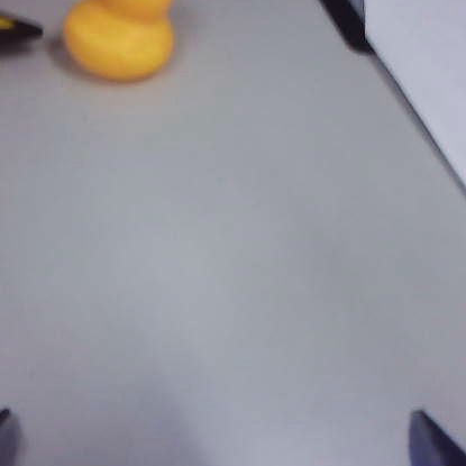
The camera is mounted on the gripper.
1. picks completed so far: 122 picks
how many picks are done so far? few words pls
122 picks
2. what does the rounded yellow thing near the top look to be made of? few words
smooth rubber or plastic
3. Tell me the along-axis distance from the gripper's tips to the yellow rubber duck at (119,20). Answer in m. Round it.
0.16
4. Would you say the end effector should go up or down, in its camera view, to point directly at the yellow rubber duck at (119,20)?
up
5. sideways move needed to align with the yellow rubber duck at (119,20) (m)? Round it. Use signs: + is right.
-0.05
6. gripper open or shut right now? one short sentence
The gripper is open.
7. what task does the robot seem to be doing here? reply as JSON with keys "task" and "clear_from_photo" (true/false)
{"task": "unclear, possibly tabletop pick-and-place", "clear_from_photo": false}
